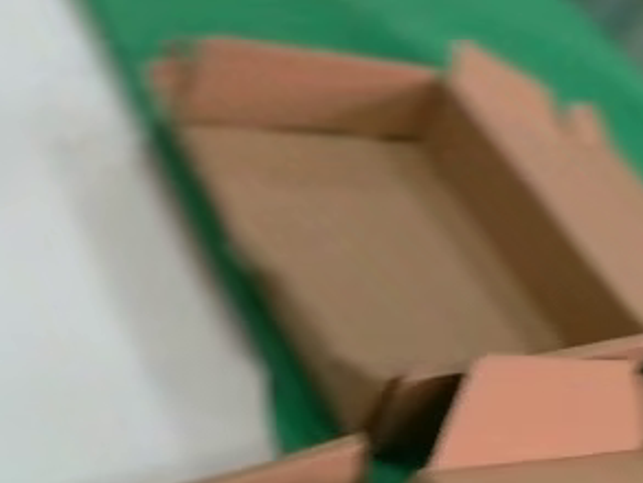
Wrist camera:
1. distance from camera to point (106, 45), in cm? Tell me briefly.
It's roughly 56.4 centimeters from the lens.
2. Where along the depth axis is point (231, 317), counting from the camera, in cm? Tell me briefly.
Maybe 42.7 centimeters.
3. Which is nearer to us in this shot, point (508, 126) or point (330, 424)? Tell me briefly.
Point (330, 424) is in front.
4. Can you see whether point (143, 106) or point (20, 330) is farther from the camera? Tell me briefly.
Point (143, 106) is farther.
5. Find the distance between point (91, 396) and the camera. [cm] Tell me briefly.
About 36.9 centimeters.
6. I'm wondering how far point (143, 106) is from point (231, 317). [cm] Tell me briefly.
Roughly 16.6 centimeters in a straight line.
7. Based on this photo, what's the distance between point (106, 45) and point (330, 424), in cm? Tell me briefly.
~29.9 centimeters
